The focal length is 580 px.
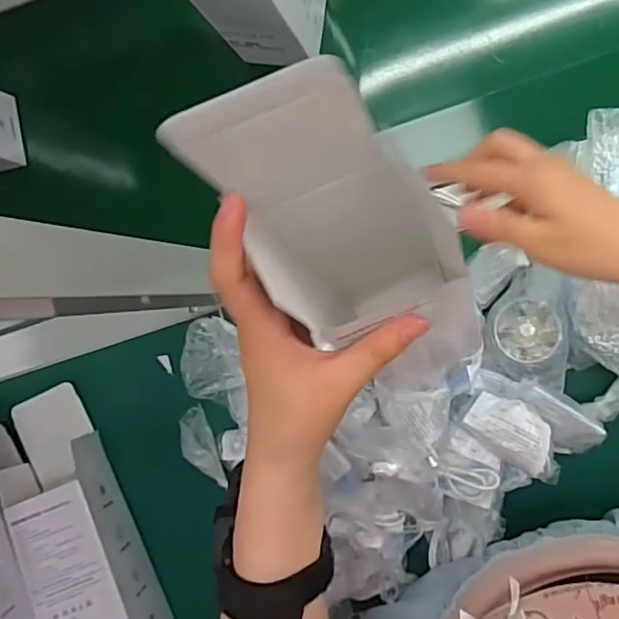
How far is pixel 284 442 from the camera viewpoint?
11.37 inches

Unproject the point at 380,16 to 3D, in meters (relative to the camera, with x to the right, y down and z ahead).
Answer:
(0.136, -0.547, 1.025)

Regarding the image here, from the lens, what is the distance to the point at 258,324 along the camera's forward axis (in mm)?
263

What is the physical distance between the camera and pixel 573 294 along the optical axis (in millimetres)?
402

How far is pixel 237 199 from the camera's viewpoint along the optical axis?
0.762 ft

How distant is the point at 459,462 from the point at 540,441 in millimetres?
64

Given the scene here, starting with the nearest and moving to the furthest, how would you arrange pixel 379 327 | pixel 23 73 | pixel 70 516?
pixel 379 327 → pixel 70 516 → pixel 23 73

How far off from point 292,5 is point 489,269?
260 millimetres

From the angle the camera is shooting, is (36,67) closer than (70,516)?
No

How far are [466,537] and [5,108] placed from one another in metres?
0.57

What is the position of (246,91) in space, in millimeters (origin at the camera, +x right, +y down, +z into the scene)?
(-20, -75, 198)

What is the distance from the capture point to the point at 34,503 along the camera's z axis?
0.54 m

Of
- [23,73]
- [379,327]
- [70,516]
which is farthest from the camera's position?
[23,73]

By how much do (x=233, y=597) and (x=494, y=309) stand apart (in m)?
0.27

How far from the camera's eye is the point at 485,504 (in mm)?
437

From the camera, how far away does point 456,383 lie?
1.505 ft

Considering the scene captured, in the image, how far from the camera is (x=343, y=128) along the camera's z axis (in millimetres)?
232

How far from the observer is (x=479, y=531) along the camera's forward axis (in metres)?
0.46

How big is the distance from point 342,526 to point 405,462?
0.09 metres

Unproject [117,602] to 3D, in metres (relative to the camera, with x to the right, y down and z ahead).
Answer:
(-0.147, 0.233, 0.517)

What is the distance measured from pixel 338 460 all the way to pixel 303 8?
1.191 feet

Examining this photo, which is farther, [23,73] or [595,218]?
[23,73]
